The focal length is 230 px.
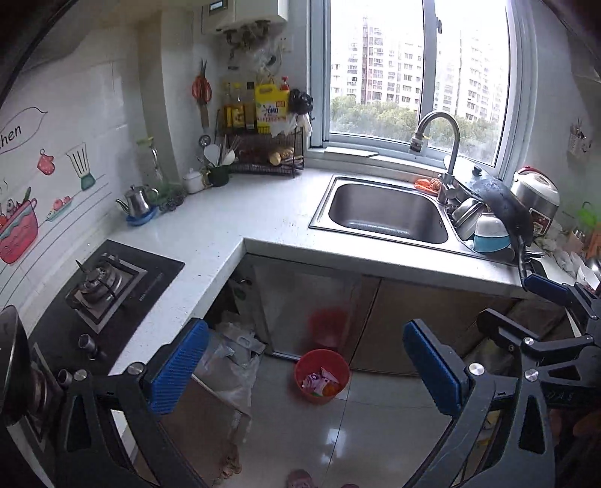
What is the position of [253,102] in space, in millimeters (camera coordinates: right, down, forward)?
(-205, -612, 770)

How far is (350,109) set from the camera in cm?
86.6

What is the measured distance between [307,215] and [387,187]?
384 millimetres

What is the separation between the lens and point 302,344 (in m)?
0.920

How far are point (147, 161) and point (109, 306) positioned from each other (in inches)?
21.55

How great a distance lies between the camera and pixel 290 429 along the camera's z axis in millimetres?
820

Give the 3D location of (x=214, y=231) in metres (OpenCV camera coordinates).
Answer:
(-0.253, -0.064, 0.617)

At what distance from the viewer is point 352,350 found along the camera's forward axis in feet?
2.807

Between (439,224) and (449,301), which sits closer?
(449,301)

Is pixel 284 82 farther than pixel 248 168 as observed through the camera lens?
No

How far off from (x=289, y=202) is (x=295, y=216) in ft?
0.310

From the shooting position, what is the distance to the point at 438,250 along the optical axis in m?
0.548

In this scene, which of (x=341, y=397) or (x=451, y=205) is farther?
(x=341, y=397)

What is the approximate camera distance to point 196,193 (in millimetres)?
817

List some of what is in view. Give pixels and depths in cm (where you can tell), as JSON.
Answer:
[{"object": "black pan", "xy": [500, 210], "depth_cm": 46.9}, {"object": "red bin", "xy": [322, 375], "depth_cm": 95.4}, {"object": "L-shaped white counter", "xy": [240, 214], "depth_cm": 68.0}, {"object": "steel sink", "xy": [383, 210], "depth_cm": 89.6}, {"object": "gas hob", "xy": [105, 285]}]

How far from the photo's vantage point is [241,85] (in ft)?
2.396

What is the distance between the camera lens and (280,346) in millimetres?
995

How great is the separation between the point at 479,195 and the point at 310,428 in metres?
1.125
